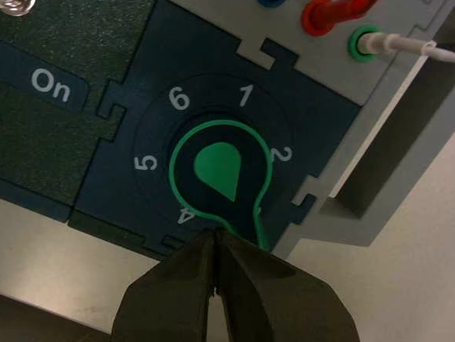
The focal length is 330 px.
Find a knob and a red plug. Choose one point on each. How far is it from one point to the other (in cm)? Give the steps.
Knob: pixel (220, 171), depth ≈ 13.3 cm
Red plug: pixel (325, 14), depth ≈ 12.2 cm
Offset in the image plane ≈ 7.0 cm
Depth offset = 13.3 - 12.2 = 1.1 cm
Straight-line distance = sqrt(offset in the image plane^2 + depth offset^2) = sqrt(7.0^2 + 1.1^2) = 7.1 cm
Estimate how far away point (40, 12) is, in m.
0.13
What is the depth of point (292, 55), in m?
0.14
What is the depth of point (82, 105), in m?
0.14
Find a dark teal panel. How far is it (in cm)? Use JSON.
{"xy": [123, 160], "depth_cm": 15.1}
